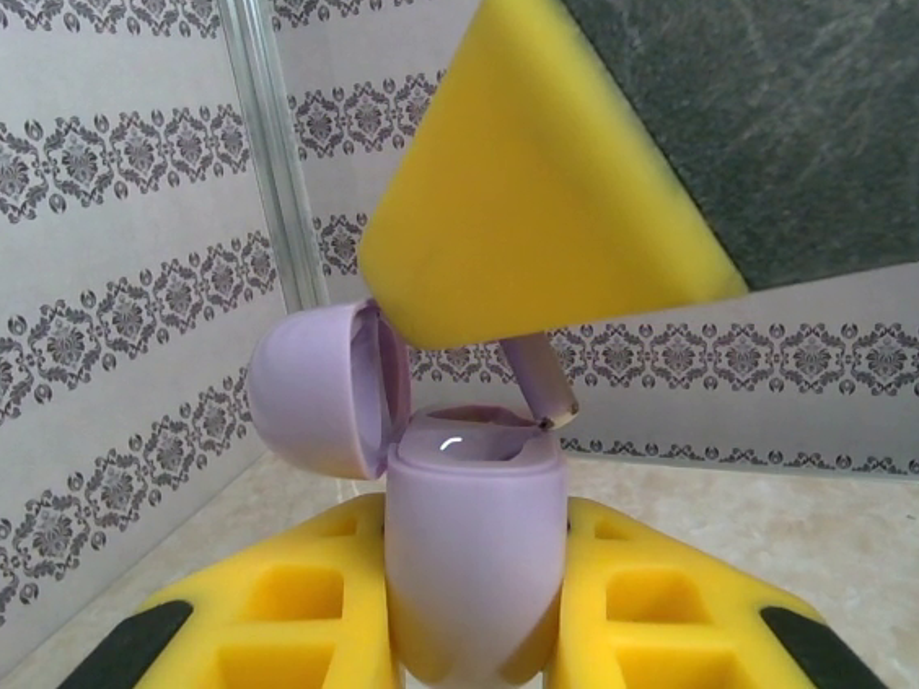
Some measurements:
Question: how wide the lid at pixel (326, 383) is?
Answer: That'd be about 24 millimeters.

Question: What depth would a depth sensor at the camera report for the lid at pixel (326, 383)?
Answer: I'd say 79 millimeters.

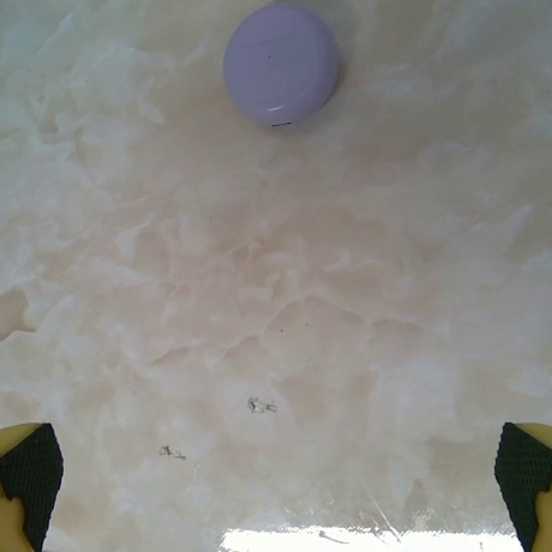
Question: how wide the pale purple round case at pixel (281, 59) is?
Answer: That'd be about 47 millimeters.

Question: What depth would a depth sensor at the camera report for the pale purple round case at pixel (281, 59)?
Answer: I'd say 188 millimeters.

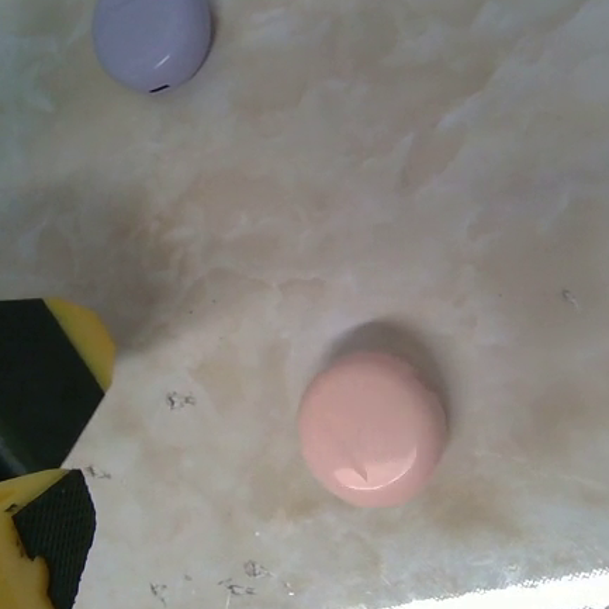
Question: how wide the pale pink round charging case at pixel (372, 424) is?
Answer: That'd be about 46 millimeters.

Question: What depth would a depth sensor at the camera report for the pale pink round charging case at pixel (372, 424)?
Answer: I'd say 175 millimeters.

